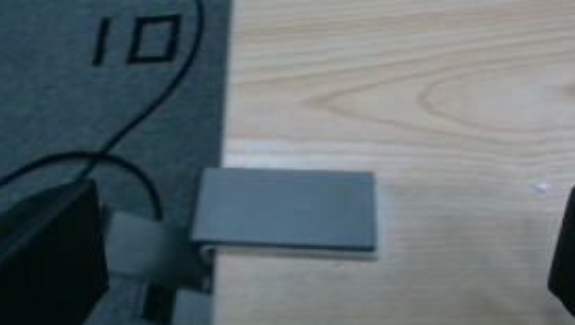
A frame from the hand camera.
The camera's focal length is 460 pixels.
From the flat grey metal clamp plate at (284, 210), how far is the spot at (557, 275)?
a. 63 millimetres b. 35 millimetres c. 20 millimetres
a.
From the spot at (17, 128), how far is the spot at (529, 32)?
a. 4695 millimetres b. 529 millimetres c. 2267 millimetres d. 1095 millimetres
d.
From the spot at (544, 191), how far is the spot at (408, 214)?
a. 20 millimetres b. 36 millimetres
b.
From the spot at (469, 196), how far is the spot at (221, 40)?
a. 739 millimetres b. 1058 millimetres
b.
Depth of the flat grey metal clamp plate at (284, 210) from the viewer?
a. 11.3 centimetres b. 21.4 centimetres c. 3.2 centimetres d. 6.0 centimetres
a.
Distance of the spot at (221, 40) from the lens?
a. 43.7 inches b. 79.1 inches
a.
